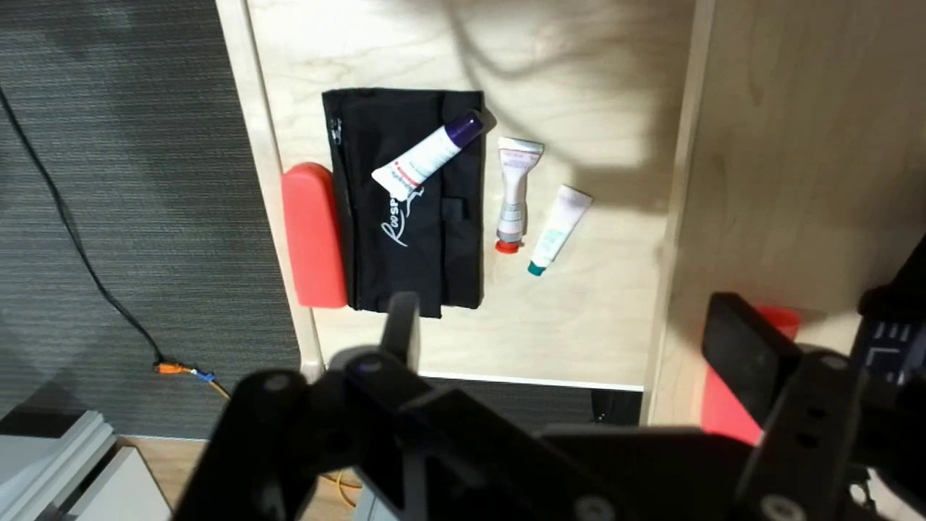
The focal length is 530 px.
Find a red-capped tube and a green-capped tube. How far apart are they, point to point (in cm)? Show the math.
Red-capped tube: at (516, 192), depth ≈ 35.6 cm
Green-capped tube: at (561, 227), depth ≈ 37.2 cm
Offset across the image ≈ 4.0 cm
Depth offset = 37.2 - 35.6 = 1.6 cm
Distance = √(offset across the image² + depth offset²) = √(4.0² + 1.6²) = 4.3 cm
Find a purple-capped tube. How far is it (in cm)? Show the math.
Position in the image: (422, 163)
Opposite edges: (385, 189), (478, 110)
Size in the image = √((478 - 385)² + (189 - 110)²) = 122 px
Physical size ≈ 8.3 cm
Distance = focal length · physical size / size in the image = 530 · 8.3 / 122 = 36.1 cm
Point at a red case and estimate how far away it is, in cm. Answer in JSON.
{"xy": [315, 239], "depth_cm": 38.9}
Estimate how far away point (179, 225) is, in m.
1.266
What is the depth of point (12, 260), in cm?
137.7
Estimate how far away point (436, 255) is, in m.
0.386
